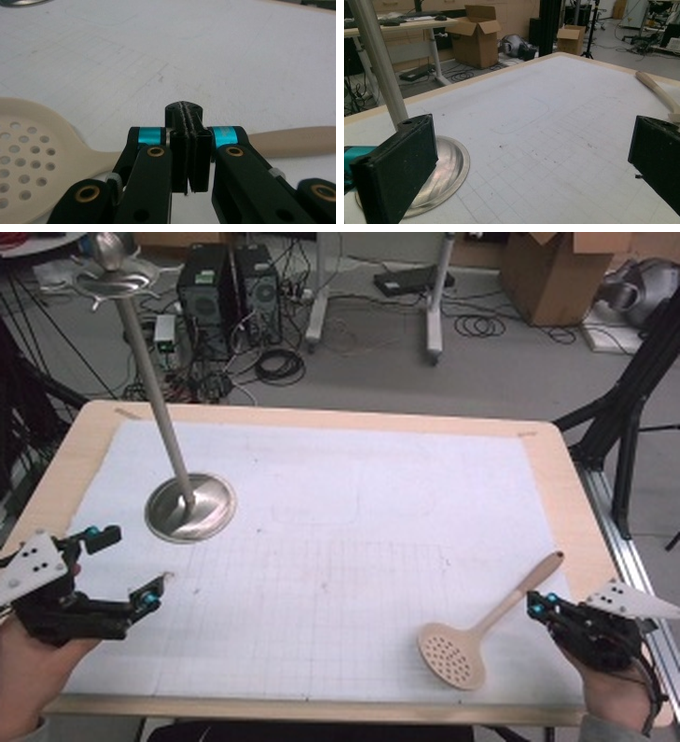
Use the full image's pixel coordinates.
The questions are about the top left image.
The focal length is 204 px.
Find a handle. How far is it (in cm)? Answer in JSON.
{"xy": [299, 140], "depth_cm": 15.9}
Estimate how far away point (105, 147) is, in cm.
18.1
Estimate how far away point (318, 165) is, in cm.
16.2
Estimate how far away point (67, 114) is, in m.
0.210
